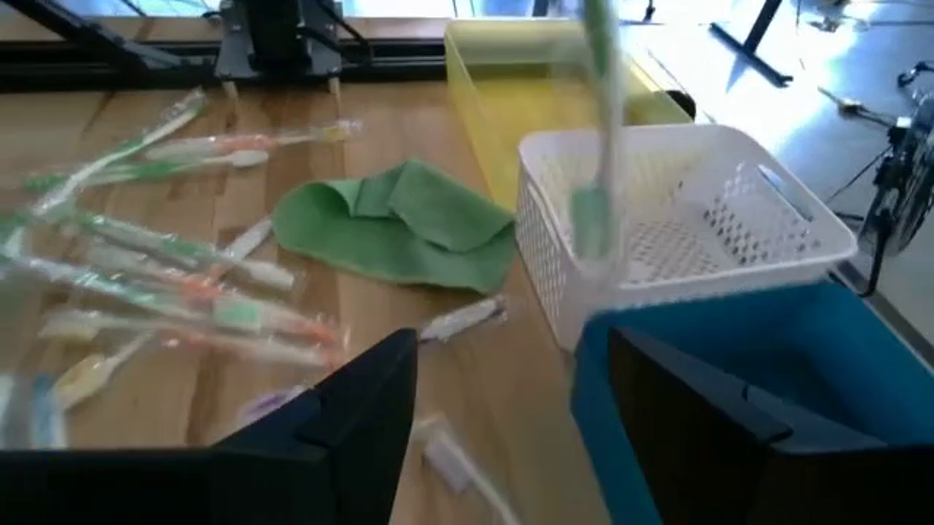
[request] A vertical line starts at the photo's centre and slides sideways. To reach a side edge without ever crossing the blue bin located at 796,337, which way should it slide, left or right?
(a) left (b) right
[reply] (a) left
[request] When the white basket located at 721,235 is dragged toward the photo's centre, which side of it trails, left or right?
(a) right (b) left
[reply] (a) right
